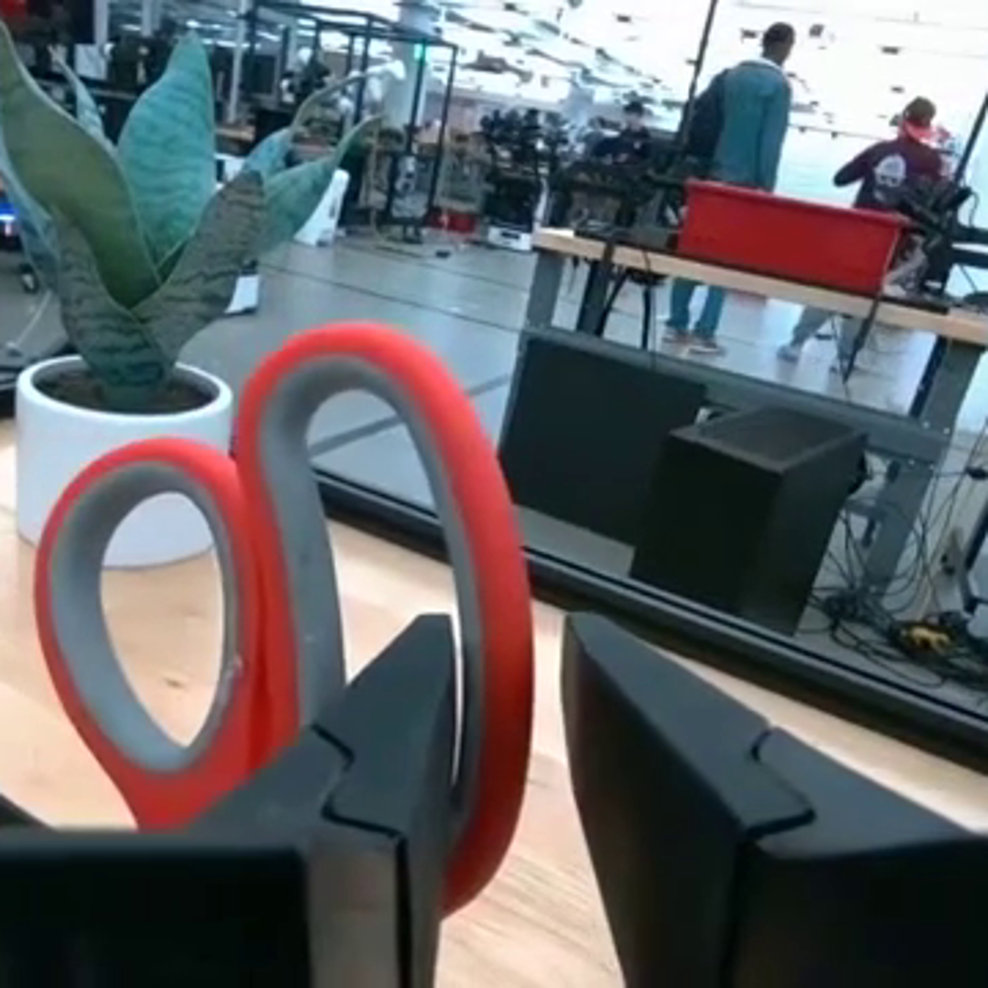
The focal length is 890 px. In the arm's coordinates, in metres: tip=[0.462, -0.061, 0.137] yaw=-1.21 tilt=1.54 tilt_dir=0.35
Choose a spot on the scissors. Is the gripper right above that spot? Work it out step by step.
Scissors: at (253, 489)
Where the gripper would land: (504, 650)
Offset right in the image ~ -0.034 m
Offset up in the image ~ 0.017 m
Image right, in the arm's axes = (cos(yaw), sin(yaw)) = (cos(-1.21), sin(-1.21)) = (0.353, -0.936)
Image up, in the arm's axes = (-sin(yaw), cos(yaw)) = (0.936, 0.353)
Move = offset right * image right + offset up * image up = -0.034 * (0.353, -0.936) + 0.017 * (0.936, 0.353) = (0.004, 0.038) m
Goal = tip + move = (0.462, -0.061) + (0.004, 0.038) = (0.466, -0.023) m
Length of the move = sqrt(0.004**2 + 0.038**2) = 0.038 m
Lined up (within 0.02 m)? 0.038 >= 0.02, so no
